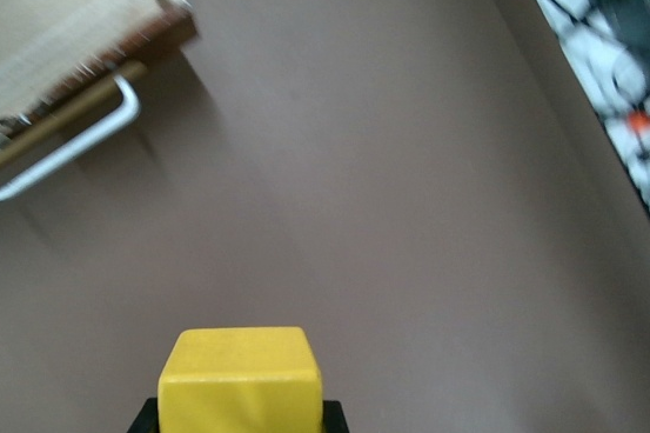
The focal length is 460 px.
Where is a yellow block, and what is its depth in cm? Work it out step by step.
Location: (241, 395)
Endpoints: (160, 428), (321, 421)
Apparent span = √((321 - 160)² + (428 - 421)²) = 161 px
Actual span ≈ 5.0 cm
Depth = focal length × actual span / apparent span = 460 × 5.0 / 161 = 14.3 cm
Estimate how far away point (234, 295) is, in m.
0.570
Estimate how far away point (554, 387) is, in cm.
59.0
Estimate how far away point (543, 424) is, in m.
0.595
